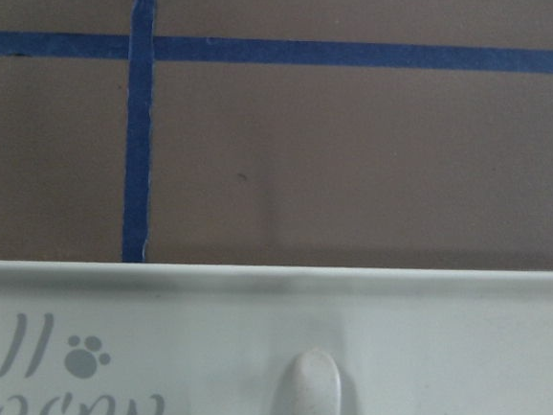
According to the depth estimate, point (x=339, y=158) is 7 inches from the camera.
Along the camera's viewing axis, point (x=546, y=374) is 7 inches out.
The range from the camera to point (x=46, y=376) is 6 inches.
